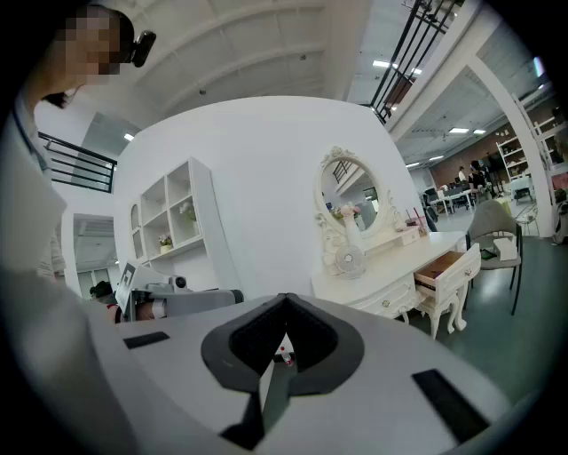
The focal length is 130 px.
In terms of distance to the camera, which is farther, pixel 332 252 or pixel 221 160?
pixel 221 160

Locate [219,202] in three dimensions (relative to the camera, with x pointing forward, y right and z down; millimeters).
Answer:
(1038, -551, -220)

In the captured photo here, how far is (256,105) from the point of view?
1.046 m

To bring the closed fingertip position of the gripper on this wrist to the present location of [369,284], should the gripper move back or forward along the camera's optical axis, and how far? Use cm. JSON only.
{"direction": "forward", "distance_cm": 41.4}

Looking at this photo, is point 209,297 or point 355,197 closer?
point 209,297

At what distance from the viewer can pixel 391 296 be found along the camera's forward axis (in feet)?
1.563

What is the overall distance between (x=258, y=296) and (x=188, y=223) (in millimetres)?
786

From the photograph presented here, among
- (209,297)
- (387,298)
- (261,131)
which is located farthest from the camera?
(261,131)

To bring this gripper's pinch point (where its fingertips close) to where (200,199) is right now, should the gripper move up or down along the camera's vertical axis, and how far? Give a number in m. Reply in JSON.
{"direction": "up", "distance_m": 0.256}

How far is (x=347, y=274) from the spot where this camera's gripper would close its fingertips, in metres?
0.670

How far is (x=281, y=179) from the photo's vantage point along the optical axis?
985mm

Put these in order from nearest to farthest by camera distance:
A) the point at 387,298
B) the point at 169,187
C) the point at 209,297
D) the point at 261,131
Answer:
the point at 209,297 → the point at 387,298 → the point at 169,187 → the point at 261,131

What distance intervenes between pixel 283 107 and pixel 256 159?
0.617m

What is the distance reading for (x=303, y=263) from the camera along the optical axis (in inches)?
37.47

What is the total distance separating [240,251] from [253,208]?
1.157ft

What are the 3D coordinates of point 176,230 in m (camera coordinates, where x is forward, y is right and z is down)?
(0.832, -0.814, 0.015)

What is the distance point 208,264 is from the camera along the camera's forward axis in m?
1.017

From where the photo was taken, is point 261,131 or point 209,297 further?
point 261,131

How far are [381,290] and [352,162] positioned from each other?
923 mm

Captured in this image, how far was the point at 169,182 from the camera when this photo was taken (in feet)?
2.823

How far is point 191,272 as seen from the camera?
3.391 ft

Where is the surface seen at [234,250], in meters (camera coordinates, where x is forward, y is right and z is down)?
(1.006, -0.402, 0.169)

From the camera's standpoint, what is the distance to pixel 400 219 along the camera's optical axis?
840 mm

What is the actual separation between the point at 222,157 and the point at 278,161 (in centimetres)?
52.3

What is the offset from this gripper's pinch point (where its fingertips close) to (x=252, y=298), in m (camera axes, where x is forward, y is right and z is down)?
(0.865, -0.257, 0.495)

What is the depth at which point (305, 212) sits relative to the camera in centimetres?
96.0

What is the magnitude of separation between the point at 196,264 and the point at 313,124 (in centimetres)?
157.3
